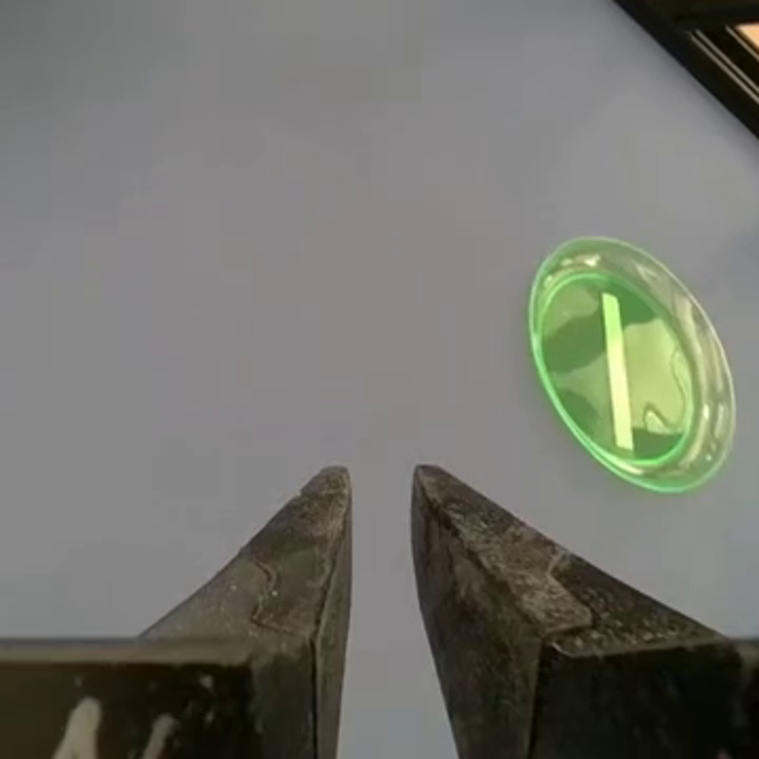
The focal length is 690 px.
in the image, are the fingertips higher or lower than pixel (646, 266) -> Lower
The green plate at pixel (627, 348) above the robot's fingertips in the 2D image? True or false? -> True
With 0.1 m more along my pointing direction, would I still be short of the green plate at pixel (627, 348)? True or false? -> True
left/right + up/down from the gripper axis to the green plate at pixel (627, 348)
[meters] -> 0.166 m to the right, then 0.060 m down
